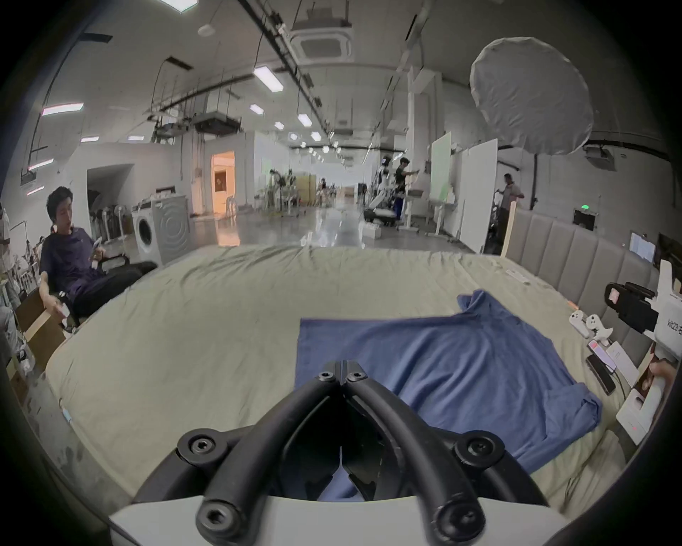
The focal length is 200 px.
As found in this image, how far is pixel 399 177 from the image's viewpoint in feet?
12.778

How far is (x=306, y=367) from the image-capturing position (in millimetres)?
351

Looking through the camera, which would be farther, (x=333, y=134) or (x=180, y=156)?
(x=333, y=134)

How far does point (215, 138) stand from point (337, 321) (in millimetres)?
8394

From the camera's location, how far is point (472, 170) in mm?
2635

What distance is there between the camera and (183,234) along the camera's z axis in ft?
6.720

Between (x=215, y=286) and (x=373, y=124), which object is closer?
(x=215, y=286)

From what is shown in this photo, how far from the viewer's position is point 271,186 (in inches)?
242.33

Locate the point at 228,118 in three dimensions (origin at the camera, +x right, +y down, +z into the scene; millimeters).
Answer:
(-3717, -5135, 4694)

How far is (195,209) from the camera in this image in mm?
5750

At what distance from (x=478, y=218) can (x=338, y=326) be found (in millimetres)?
3122

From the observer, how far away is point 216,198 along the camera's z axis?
6255mm

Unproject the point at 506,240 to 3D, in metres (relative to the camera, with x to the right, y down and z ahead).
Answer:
(1.107, -0.225, 1.051)

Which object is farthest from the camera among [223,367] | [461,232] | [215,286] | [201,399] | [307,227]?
[307,227]

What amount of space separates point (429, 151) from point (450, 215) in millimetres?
2713

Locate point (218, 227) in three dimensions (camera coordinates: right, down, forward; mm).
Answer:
(-2982, -1139, 4290)

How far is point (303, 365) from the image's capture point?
35.6 cm

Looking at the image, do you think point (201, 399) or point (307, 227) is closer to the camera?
point (201, 399)

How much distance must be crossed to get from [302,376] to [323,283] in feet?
1.258

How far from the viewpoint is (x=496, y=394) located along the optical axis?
26.7 cm

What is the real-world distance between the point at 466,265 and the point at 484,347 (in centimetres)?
62.3

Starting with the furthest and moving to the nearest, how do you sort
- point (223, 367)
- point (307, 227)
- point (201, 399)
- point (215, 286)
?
point (307, 227) → point (215, 286) → point (223, 367) → point (201, 399)

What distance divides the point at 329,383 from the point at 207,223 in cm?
614.0
